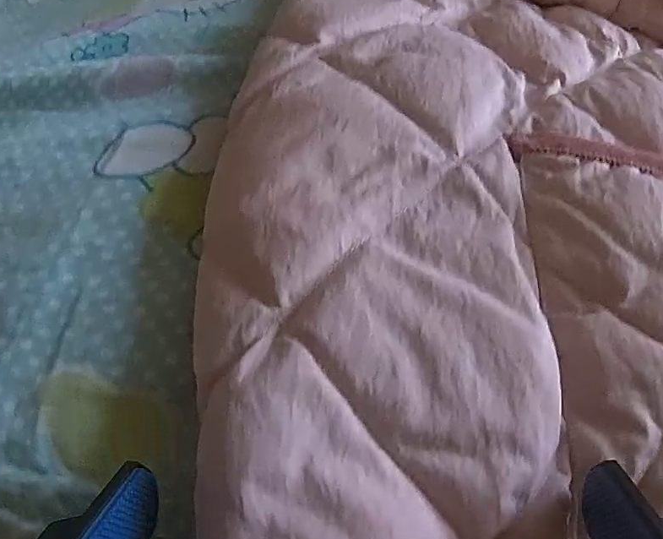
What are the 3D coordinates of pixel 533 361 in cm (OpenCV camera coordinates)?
(4.7, 2.1, 11.4)

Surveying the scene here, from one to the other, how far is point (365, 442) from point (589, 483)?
0.050 metres

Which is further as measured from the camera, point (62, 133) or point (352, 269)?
point (62, 133)

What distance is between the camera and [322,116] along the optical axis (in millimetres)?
151

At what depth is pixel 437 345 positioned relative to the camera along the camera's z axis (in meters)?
0.113

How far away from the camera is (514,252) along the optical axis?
5.16 inches

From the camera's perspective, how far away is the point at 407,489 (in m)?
0.095

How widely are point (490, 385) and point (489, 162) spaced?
0.232 feet

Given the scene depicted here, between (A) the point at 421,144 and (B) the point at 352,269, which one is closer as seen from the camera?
(B) the point at 352,269

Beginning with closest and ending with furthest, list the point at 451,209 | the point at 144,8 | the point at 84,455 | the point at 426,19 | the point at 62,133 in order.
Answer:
the point at 84,455 → the point at 451,209 → the point at 62,133 → the point at 426,19 → the point at 144,8

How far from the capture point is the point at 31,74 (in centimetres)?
19.9

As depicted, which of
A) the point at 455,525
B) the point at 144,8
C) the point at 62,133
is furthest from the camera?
the point at 144,8

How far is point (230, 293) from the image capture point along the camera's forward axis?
11.9 cm

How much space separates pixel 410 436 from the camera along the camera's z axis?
0.101 metres

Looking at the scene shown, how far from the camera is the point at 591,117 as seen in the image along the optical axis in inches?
6.77

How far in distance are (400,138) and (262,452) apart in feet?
0.316

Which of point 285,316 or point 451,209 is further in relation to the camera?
point 451,209

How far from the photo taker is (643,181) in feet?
0.482

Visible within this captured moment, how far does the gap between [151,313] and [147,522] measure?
0.193 feet

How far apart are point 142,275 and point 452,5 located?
0.187 m

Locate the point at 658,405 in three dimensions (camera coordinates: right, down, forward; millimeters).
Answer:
(82, 33, 109)

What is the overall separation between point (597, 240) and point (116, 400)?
139 millimetres

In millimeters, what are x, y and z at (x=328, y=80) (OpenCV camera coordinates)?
(-1, -62, 163)
